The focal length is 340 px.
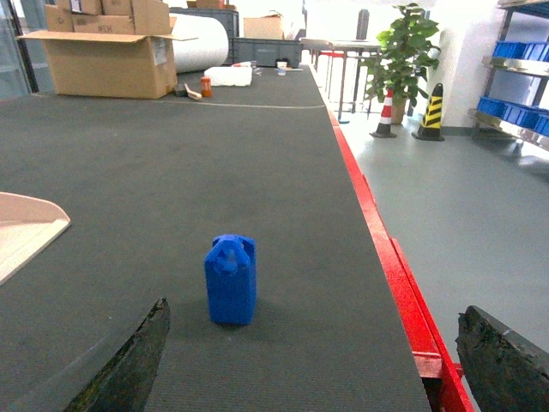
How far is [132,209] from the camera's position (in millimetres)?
603

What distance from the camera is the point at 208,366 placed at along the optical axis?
32.1 centimetres

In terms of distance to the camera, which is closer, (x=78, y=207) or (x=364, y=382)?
(x=364, y=382)

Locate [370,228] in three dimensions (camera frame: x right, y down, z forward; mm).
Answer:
(148, 26, 572)

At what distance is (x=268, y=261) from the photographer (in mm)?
475

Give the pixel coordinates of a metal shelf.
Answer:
[514,64]

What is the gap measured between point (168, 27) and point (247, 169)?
3.602 ft

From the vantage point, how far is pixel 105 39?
51.04 inches

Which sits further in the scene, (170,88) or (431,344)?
(170,88)

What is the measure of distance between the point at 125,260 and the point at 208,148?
505mm

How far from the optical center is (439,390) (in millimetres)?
320

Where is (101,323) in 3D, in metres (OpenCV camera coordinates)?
(-0.191, 0.118, 0.365)

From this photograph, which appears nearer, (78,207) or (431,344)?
(431,344)

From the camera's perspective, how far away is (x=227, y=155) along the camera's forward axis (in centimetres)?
87.3

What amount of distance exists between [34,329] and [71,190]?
0.375 meters

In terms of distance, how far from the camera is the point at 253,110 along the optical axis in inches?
52.03

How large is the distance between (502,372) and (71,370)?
94mm

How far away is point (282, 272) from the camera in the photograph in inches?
17.82
